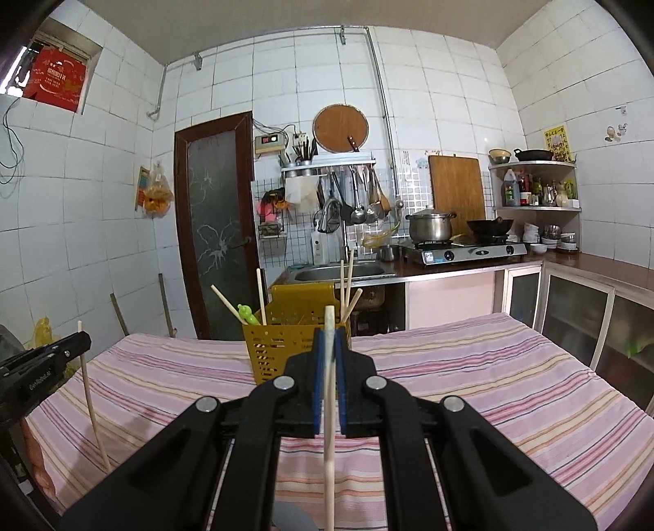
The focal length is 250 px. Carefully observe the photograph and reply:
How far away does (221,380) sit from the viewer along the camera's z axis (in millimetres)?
402

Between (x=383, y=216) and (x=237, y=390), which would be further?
(x=383, y=216)

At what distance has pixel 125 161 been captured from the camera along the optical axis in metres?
1.231

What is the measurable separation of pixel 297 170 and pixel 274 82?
0.780 meters

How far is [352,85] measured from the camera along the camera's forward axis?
1.463m

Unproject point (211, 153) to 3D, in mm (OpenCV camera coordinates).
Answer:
(-850, -839, 1562)

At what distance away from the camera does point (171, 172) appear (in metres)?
1.559

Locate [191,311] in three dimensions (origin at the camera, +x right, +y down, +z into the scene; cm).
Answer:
(-107.5, 33.8, 175.9)

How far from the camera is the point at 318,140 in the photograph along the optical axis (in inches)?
59.80

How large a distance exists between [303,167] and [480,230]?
1155 mm

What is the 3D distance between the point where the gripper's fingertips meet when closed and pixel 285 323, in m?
0.305

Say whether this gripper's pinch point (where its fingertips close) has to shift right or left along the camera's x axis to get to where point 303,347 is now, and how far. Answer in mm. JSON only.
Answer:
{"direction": "left", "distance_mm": 36}

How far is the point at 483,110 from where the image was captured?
1.480 meters

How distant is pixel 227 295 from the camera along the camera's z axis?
1747 millimetres

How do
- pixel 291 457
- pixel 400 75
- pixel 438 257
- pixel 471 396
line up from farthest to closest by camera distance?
1. pixel 400 75
2. pixel 438 257
3. pixel 471 396
4. pixel 291 457

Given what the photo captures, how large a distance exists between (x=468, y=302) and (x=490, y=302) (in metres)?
0.169

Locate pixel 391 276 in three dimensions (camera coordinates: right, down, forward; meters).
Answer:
(0.289, 0.037, 1.127)

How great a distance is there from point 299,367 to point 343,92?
189.5cm

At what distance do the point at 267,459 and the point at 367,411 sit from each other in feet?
0.111

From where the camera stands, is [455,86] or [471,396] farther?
[455,86]

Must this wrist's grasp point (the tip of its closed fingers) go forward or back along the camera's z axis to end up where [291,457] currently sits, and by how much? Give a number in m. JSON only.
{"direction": "forward", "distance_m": 0.104}

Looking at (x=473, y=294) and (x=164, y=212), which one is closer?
(x=473, y=294)

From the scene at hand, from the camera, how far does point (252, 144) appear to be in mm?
1535

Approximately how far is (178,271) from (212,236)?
40.9 cm

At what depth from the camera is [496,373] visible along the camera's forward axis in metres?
0.319

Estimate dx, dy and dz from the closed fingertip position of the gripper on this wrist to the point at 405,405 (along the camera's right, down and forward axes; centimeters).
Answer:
(2.1, 0.4, -6.6)

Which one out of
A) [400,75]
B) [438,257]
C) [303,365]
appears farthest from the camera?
[400,75]
